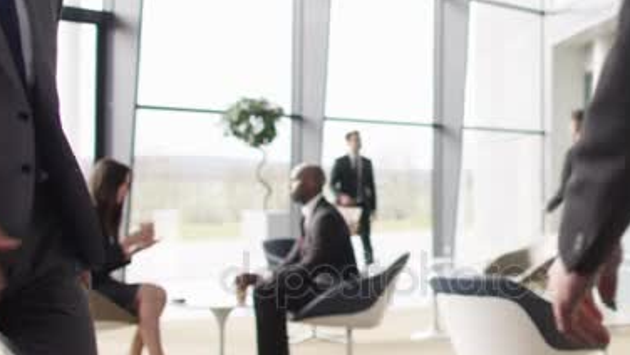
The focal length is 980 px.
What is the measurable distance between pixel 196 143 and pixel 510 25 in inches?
219

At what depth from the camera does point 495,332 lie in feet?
14.1

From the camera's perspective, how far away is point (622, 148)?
988mm

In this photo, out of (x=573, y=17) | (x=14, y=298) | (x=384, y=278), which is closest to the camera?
(x=14, y=298)

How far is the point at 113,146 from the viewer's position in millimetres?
8802

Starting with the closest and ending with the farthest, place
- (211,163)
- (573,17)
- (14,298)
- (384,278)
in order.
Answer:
(14,298)
(384,278)
(211,163)
(573,17)

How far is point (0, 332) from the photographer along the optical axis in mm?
1892

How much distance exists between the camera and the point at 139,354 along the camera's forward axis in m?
5.94

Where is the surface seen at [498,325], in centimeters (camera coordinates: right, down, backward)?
(81, 66, -430)

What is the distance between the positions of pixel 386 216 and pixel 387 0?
2.36 meters

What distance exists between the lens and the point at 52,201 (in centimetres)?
190

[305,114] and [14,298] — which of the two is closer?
[14,298]

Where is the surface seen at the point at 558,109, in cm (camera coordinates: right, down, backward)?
(345, -96, -1363)

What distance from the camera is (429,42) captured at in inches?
438

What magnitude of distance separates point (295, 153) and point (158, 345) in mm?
4345

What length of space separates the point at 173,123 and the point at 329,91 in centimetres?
185

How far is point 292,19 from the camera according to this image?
9.89 meters

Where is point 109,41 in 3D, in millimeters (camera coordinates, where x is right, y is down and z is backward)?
(-1807, -1207, -8777)

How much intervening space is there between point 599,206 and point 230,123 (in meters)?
7.83

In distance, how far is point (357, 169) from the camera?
9322 millimetres

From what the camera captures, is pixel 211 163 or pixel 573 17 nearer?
pixel 211 163

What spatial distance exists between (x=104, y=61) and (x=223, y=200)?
70.9 inches

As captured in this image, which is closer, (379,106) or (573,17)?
(379,106)
